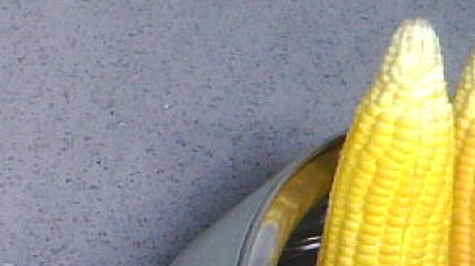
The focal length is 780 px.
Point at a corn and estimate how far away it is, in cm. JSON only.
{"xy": [384, 244], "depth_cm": 29.8}
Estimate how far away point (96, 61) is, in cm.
49.2
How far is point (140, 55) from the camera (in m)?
0.506
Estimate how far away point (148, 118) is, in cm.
48.2
